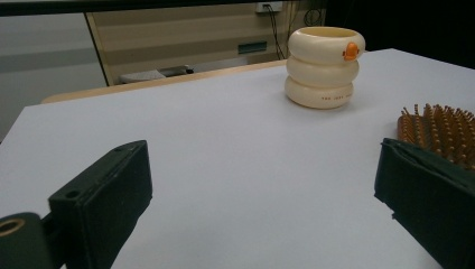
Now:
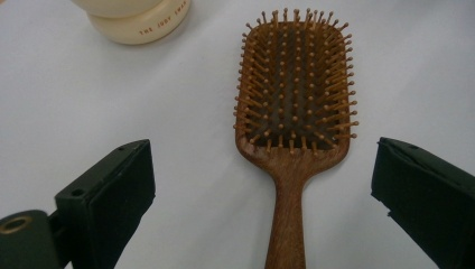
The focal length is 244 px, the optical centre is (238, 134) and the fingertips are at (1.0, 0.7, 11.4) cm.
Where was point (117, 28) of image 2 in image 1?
[301, 90]
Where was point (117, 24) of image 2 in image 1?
[302, 88]
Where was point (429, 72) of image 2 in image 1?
out of view
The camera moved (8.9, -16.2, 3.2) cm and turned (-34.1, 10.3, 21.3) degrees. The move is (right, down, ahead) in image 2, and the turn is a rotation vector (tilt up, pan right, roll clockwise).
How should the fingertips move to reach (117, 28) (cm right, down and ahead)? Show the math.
Match in image 1: (301, 90)
Lens distortion: small
Without the rotation = (301, 90) rotated by (34.1, -10.3, -21.3) degrees = (209, -118)
Parallax in y = -118 − 28 = -146 px
Pixels from centre = -118 − 134 = -252 px
Depth = (focal length × move down − pixels from centre × move ahead) / parallax = (244 × (-16.2) − (-252) × 3.2) / (-146) = (-3952.8 − (-806.4)) / (-146) = -3146.4 / (-146) = 21.6 cm
Right of the camera ≈ -10.9 cm
Down from the camera ≈ -9.4 cm
Offset = (right, down, depth) − fingertips = (-10.9, -9.4, 21.6) − (1.0, 0.7, 11.4) = (-11.9, -10.1, 10.2) cm
Between the fingers? no
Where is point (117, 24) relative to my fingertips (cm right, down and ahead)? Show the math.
Match in image 1: (302, 88)
Lens distortion: small
Without the rotation = (302, 88) rotated by (34.1, -10.3, -21.3) degrees = (210, -123)
Parallax in y = -123 − 24 = -147 px
Pixels from centre = -123 − 134 = -257 px
Depth = (focal length × move down − pixels from centre × move ahead) / parallax = (244 × (-16.2) − (-257) × 3.2) / (-147) = (-3952.8 − (-822.4)) / (-147) = -3130.4 / (-147) = 21.3 cm
Right of the camera ≈ -10.7 cm
Down from the camera ≈ -9.7 cm
Offset = (right, down, depth) − fingertips = (-10.7, -9.7, 21.3) − (1.0, 0.7, 11.4) = (-11.7, -10.4, 9.9) cm
Between the fingers? no
